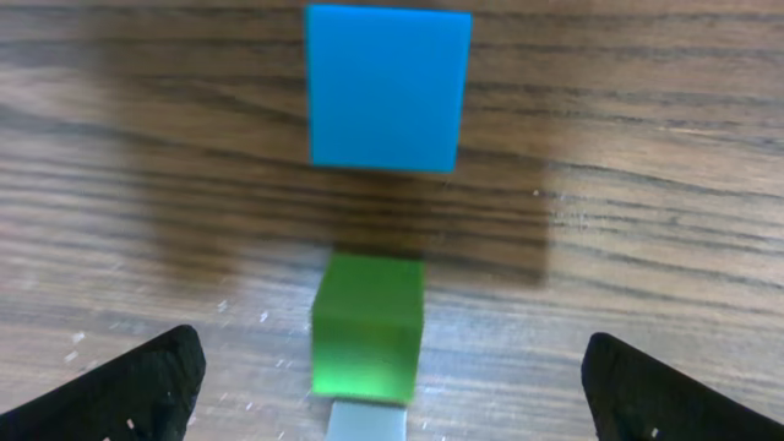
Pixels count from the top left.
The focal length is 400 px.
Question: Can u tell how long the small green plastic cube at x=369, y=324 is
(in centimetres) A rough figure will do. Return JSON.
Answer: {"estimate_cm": 4}

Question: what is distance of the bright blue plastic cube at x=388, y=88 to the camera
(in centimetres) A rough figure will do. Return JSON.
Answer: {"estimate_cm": 7}

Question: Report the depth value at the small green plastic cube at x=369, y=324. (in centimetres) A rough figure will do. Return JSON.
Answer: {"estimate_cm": 9}

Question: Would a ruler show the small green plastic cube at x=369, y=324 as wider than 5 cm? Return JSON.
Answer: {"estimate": false}

